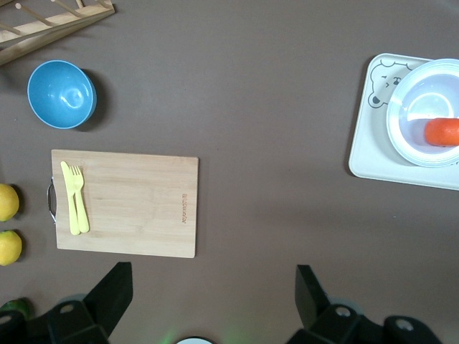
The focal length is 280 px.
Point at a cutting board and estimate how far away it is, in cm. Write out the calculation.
Pixel: (125, 204)
Edge pixels: (56, 199), (196, 207)
Span in the image = sqrt((196 - 56)**2 + (207 - 199)**2) = 140 px
Physical span ~ 32.2 cm
Depth = focal length * physical span / span in the image = 280 * 32.2 / 140 = 64.4 cm
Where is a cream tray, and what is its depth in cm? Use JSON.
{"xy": [369, 153], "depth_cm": 61.8}
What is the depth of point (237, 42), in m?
0.59
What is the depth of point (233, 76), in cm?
59.8
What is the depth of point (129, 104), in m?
0.61
